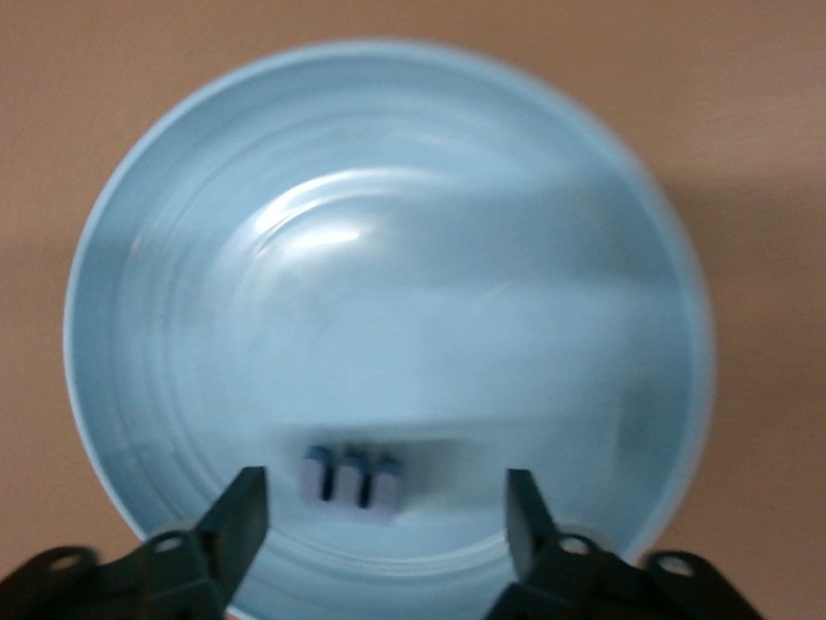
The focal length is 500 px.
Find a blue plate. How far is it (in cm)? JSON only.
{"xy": [168, 258], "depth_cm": 17.0}
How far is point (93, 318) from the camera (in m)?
0.17
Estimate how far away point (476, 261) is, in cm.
16.7
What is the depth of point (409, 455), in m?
0.18
